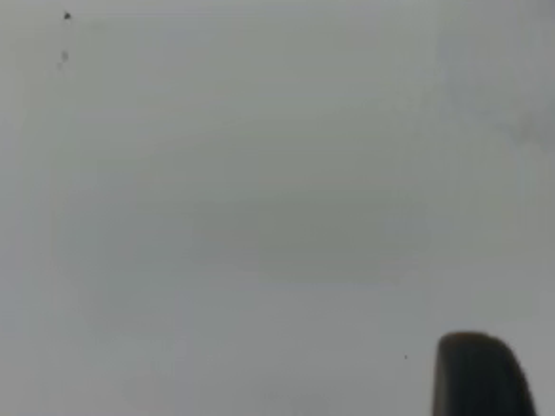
I need to know which is nearer the camera, the point at (x=462, y=413) or the point at (x=4, y=272).

the point at (x=462, y=413)

Compute the depth of the point at (x=466, y=73) in camera coordinates. Spell it out.

forty-eight centimetres

How far does the camera sit from the point at (x=122, y=54)? Spell it out.

forty-nine centimetres

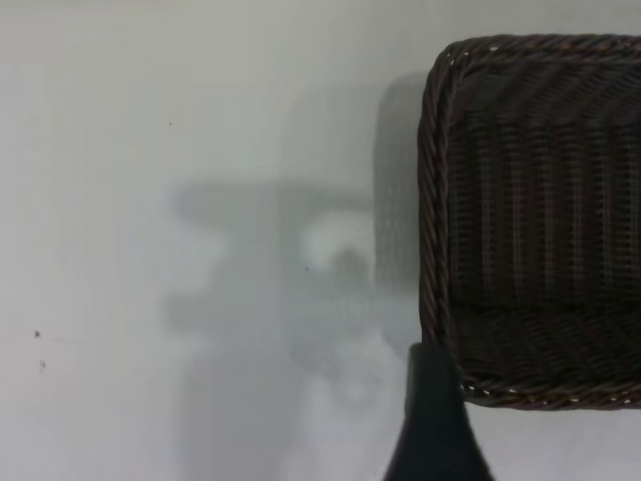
I need to know which is nearer the camera, the point at (x=599, y=404) or the point at (x=262, y=301).

the point at (x=599, y=404)

Compute the depth of the point at (x=137, y=183) in camera coordinates. Spell it out.

forty-one centimetres

How far does the camera sit from the point at (x=290, y=222)? Spell it out.

forty-two centimetres

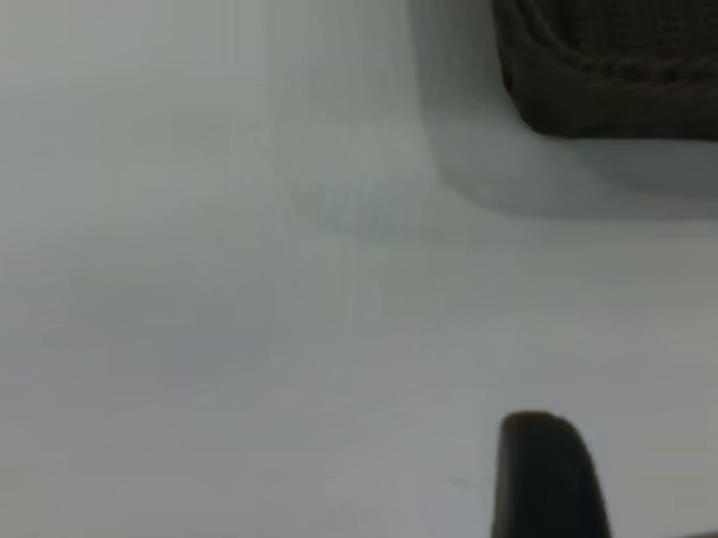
Compute the depth of the point at (x=299, y=441) in camera coordinates. Spell it out.

forty-six centimetres

How far does the camera sit from the point at (x=689, y=11)? Spell it out.

fifty-five centimetres

